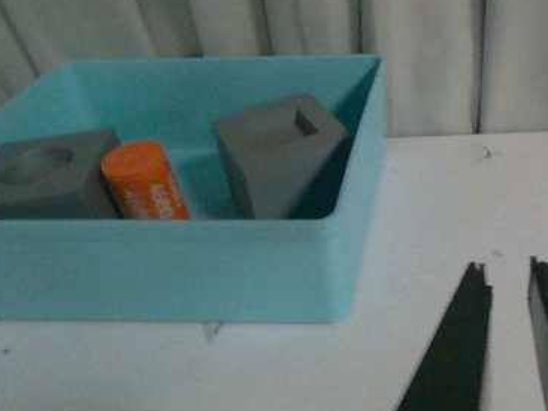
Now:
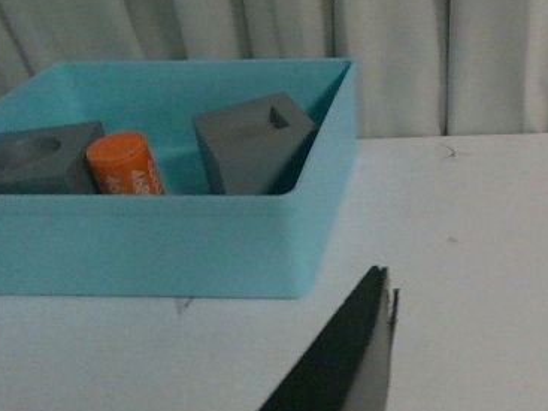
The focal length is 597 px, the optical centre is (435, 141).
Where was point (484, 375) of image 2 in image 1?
[544, 410]
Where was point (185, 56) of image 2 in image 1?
[201, 51]
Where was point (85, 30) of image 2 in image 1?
[94, 28]
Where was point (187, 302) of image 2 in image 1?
[216, 328]
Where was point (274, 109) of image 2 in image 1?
[300, 113]
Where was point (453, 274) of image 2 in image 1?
[500, 292]
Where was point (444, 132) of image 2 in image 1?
[476, 129]
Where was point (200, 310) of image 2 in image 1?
[231, 336]
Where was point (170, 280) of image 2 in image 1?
[198, 305]
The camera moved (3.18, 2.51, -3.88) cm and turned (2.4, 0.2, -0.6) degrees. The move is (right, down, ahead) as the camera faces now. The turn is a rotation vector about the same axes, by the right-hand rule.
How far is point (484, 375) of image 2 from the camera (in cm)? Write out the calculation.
In image 1: (544, 410)
Lens distortion: small
Without the rotation = (544, 410) rotated by (-2.4, -0.2, 0.6) degrees = (541, 442)
Parallax in y = 442 - 375 = 67 px
Pixels from centre = 442 - 141 = 301 px
Depth = (focal length * move down - pixels from centre * move ahead) / parallax = (597 * 2.51 - 301 * (-3.88)) / 67 = (1498.47 - (-1167.88)) / 67 = 2666.35 / 67 = 39.8 cm
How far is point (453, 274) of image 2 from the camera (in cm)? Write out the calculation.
In image 1: (500, 292)
Lens distortion: small
Without the rotation = (500, 292) rotated by (-2.4, -0.2, 0.6) degrees = (497, 320)
Parallax in y = 320 - 274 = 46 px
Pixels from centre = 320 - 141 = 179 px
Depth = (focal length * move down - pixels from centre * move ahead) / parallax = (597 * 2.51 - 179 * (-3.88)) / 46 = (1498.47 - (-694.52)) / 46 = 2192.99 / 46 = 47.7 cm
